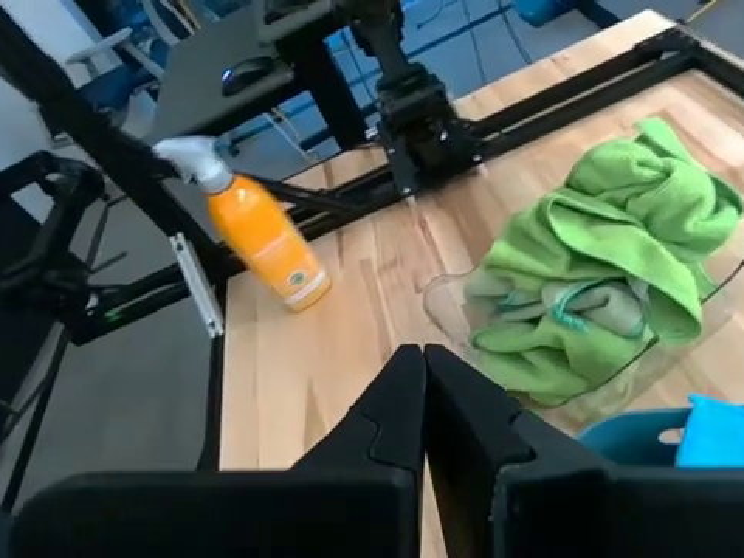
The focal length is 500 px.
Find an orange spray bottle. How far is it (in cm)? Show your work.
Pixel: (258, 231)
Edge pixels: (185, 137), (314, 302)
Size in pixels = √((314 - 185)² + (302 - 137)²) = 209 px
Physical size ≈ 25.3 cm
Depth = focal length × physical size / size in pixels = 500 × 25.3 / 209 = 60.5 cm
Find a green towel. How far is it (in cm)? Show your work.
Pixel: (640, 216)
Edge pixels: (540, 201), (660, 340)
Size in pixels = √((660 - 540)² + (340 - 201)²) = 184 px
Physical size ≈ 13.9 cm
Depth = focal length × physical size / size in pixels = 500 × 13.9 / 184 = 37.8 cm
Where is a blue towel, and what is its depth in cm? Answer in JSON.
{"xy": [737, 436], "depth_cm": 29.1}
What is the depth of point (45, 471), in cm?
189.4
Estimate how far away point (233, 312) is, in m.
0.73
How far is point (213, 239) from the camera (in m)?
0.76
